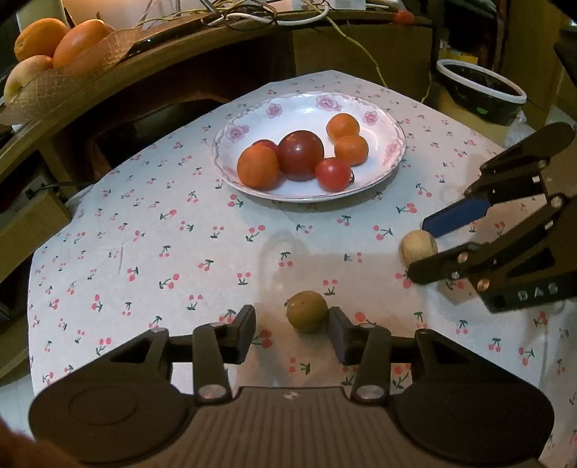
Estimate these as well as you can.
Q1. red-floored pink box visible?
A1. nope

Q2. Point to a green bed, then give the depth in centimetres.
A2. green bed not visible

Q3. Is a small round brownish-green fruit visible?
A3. yep

